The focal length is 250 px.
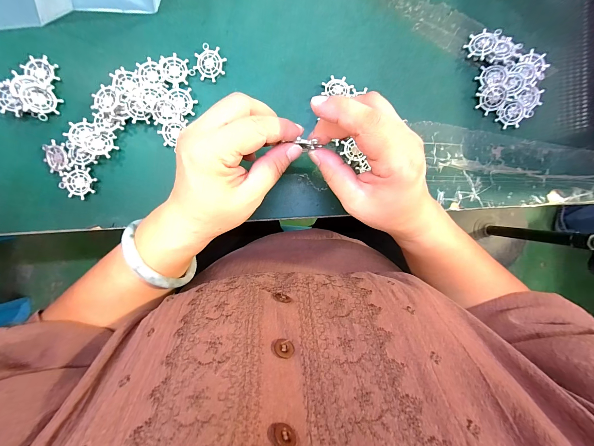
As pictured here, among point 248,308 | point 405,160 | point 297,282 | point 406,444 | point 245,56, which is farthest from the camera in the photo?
point 245,56

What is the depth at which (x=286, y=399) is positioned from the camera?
143 millimetres

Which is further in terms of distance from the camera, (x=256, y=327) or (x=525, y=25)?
(x=525, y=25)

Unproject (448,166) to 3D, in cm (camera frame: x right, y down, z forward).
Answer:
(16.2, -6.0, 27.3)

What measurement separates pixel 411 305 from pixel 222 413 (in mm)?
139

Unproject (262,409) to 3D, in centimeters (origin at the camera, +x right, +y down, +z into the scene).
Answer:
(-1.8, 9.8, 13.4)

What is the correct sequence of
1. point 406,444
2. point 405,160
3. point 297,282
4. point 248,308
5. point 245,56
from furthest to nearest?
point 245,56, point 297,282, point 248,308, point 405,160, point 406,444

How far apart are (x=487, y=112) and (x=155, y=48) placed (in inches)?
13.83

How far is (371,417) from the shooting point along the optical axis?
135 millimetres

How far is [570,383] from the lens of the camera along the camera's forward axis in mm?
162

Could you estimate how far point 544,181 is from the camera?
0.279 meters

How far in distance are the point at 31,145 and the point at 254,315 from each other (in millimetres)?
287

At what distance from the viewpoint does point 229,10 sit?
26.2 centimetres

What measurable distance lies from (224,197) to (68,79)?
0.238m

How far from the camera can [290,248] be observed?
30.2 cm

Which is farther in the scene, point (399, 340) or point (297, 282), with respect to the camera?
point (297, 282)

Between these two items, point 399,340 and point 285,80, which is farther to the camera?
point 285,80

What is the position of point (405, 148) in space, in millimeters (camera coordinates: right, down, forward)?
(69, -47, 162)

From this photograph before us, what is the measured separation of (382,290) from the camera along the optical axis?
0.201 metres

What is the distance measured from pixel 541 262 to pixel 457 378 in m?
1.284

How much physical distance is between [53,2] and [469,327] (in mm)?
476

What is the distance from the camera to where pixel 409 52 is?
0.877 feet

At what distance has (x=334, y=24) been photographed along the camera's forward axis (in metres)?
0.265
